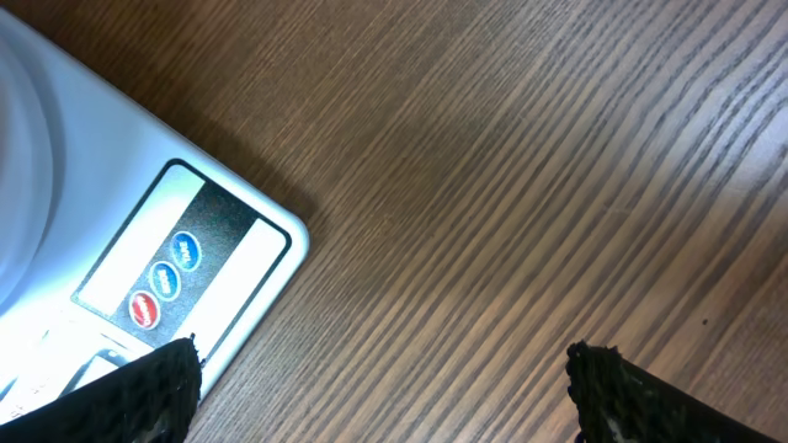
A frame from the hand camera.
(1) The scale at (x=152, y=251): nearer than 5 centimeters to the end effector's fingertips?
(A) Yes (B) No
Solution: B
